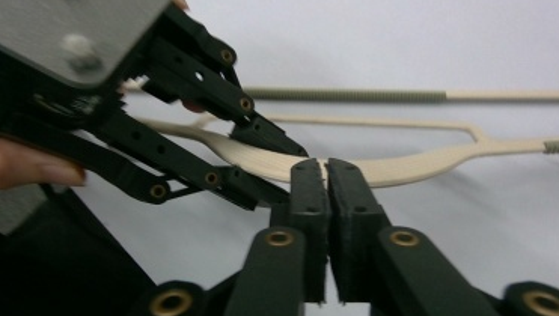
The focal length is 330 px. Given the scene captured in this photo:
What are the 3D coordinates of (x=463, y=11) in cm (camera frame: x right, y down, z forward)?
(14.5, -11.6, 25.2)

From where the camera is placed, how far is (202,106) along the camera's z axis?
0.143m

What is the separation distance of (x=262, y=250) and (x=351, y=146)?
0.496 ft

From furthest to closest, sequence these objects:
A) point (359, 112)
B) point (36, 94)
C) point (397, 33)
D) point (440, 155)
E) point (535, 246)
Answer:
point (397, 33) → point (359, 112) → point (535, 246) → point (440, 155) → point (36, 94)

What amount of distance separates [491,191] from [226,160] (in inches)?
5.79

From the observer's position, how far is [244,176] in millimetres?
142

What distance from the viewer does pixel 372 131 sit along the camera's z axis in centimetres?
20.9

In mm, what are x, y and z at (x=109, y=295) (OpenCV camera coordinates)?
(-125, 102, 244)

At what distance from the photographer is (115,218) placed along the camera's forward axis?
7.98 inches

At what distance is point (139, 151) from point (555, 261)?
20.0 cm

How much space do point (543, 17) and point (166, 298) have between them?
313 mm

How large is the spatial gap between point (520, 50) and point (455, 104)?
0.071m

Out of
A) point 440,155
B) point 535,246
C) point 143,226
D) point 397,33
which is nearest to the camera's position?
point 440,155

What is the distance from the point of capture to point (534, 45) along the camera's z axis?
22.6 centimetres

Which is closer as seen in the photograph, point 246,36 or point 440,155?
point 440,155

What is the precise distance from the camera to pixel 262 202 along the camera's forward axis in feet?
0.484

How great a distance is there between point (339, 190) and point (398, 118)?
0.146 meters

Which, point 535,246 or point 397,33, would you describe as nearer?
point 535,246

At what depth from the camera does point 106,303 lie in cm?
24.1

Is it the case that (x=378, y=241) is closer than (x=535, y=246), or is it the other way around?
(x=378, y=241)

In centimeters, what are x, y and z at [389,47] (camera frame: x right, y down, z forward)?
(8.3, -8.3, 24.4)

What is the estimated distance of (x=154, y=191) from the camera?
12.5 centimetres

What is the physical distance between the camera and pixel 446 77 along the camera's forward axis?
222mm
